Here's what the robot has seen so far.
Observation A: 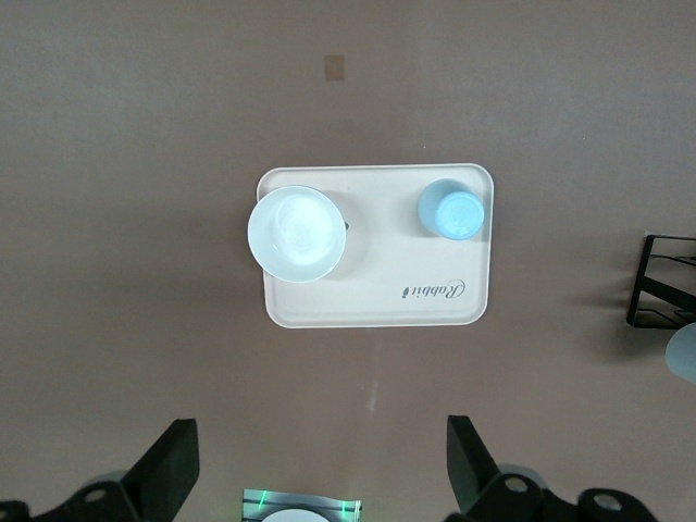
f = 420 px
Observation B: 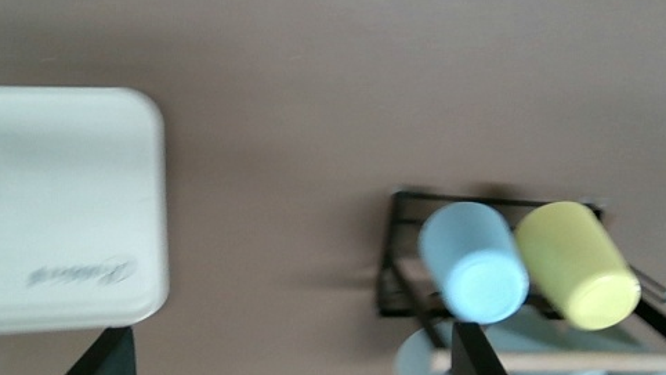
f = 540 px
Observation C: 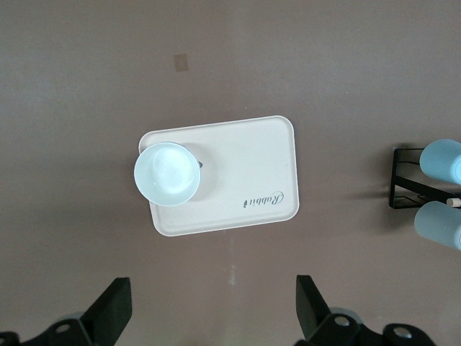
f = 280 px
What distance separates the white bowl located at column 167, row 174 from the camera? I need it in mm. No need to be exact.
The camera is 549 mm from the white bowl located at column 167, row 174.
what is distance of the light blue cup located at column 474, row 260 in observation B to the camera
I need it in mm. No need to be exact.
380 mm.
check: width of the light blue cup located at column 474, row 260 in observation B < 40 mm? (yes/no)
no
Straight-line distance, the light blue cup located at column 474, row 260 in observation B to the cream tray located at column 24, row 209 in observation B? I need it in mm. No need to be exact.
About 378 mm apart.
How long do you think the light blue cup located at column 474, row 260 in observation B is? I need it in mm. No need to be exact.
Estimated 99 mm.
